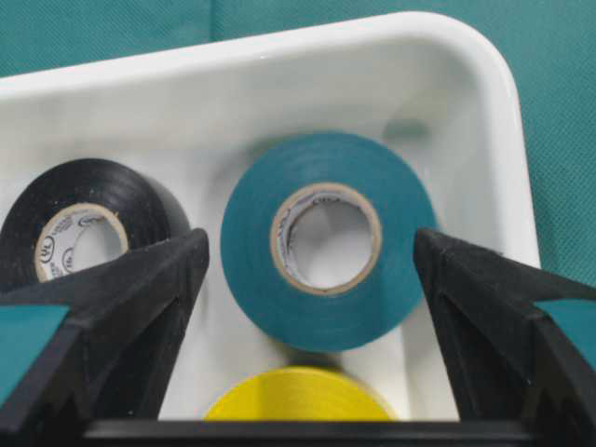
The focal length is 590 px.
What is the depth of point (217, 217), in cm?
21.6
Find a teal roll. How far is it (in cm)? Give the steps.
Location: (340, 318)
Edges: (304, 348), (346, 134)
Size in pixels = √((346 − 304)² + (348 − 134)²) = 218 px
Actual size ≈ 6.9 cm
Depth = focal length × actual size ÷ size in pixels = 590 × 6.9 ÷ 218 = 18.7 cm
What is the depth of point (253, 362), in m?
0.207
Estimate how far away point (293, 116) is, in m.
0.202
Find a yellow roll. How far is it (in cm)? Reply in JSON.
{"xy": [294, 393], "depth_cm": 18.0}
